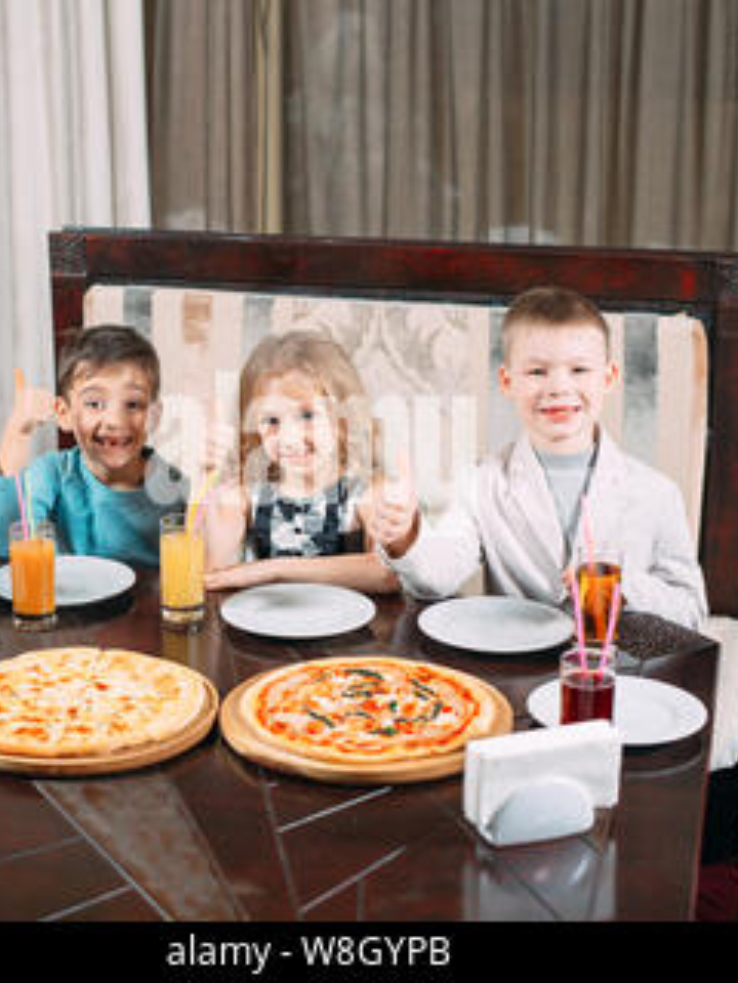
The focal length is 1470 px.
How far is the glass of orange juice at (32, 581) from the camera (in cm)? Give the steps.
Opposite edges: (27, 524), (26, 626)
Actual size ≈ 13.8 cm
Apparent size = √((27 − 26)² + (626 − 524)²) = 102 px
Distance = focal length × actual size ÷ apparent size = 1470 × 13.8 ÷ 102 = 198.9 cm
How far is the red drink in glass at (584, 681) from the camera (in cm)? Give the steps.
Opposite edges: (587, 647), (587, 721)
Actual size ≈ 8.0 cm
Apparent size = 721 − 647 = 74 px
Distance = focal length × actual size ÷ apparent size = 1470 × 8.0 ÷ 74 = 158.9 cm
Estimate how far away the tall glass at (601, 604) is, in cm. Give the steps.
Opposite edges: (599, 561), (599, 648)
Actual size ≈ 10.7 cm
Apparent size = 648 − 561 = 87 px
Distance = focal length × actual size ÷ apparent size = 1470 × 10.7 ÷ 87 = 180.8 cm
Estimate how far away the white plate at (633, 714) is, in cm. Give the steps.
Opposite edges: (530, 692), (706, 725)
Actual size ≈ 20.5 cm
Apparent size = √((706 − 530)² + (725 − 692)²) = 179 px
Distance = focal length × actual size ÷ apparent size = 1470 × 20.5 ÷ 179 = 168.4 cm
